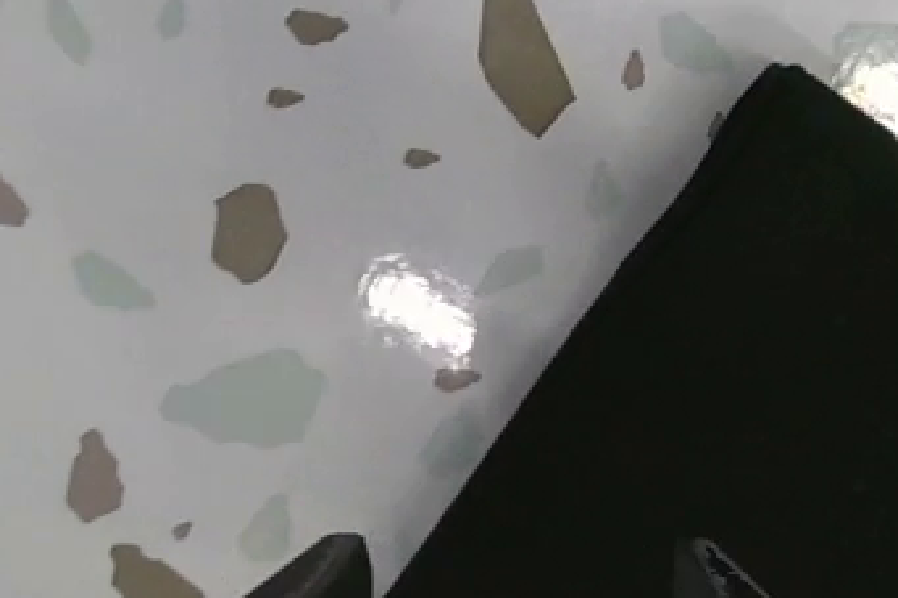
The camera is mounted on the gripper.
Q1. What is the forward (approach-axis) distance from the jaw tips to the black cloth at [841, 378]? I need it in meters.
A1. 0.046 meters

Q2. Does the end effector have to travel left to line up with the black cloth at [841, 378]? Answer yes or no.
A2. no

